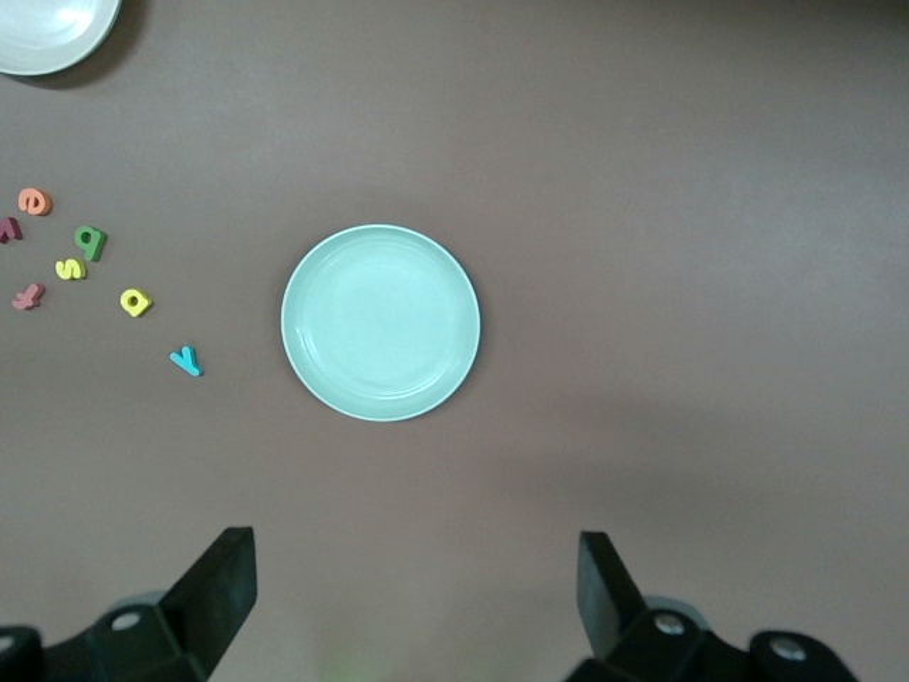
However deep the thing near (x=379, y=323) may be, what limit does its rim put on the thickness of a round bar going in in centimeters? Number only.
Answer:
19
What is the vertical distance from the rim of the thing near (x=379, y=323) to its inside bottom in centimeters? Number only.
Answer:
2
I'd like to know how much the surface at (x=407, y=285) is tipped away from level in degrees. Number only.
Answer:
3
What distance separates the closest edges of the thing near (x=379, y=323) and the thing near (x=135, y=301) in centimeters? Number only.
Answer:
14
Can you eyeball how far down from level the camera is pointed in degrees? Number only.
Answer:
80
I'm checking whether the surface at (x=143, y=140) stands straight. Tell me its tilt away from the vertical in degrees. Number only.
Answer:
90
